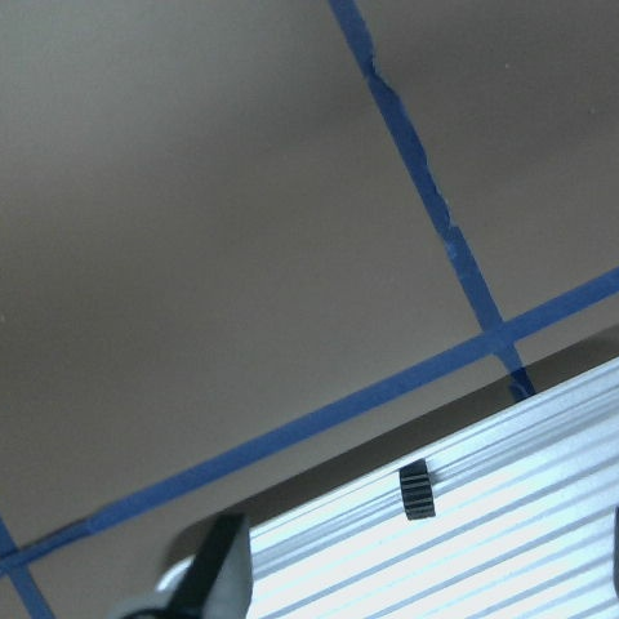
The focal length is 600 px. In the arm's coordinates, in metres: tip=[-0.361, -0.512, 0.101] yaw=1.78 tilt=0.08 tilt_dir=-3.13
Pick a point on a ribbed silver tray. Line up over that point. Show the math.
Ribbed silver tray: pixel (588, 490)
Spot straight below the gripper: (408, 432)
Error right in the picture: about 0.079 m
Error up in the picture: about -0.027 m
Picture right, in the arm's axes = (cos(yaw), sin(yaw)) = (cos(1.78), sin(1.78)) = (-0.208, 0.978)
Picture up, in the arm's axes = (-sin(yaw), cos(yaw)) = (-0.978, -0.208)
Move = error right * picture right + error up * picture up = 0.079 * (-0.208, 0.978) + (-0.027) * (-0.978, -0.208) = (0.010, 0.083) m
Target = tip + move = (-0.361, -0.512) + (0.010, 0.083) = (-0.351, -0.429) m
Length of the move = sqrt(0.010^2 + 0.083^2) = 0.084 m
Lined up already (within 0.02 m)? 0.084 >= 0.02, so no
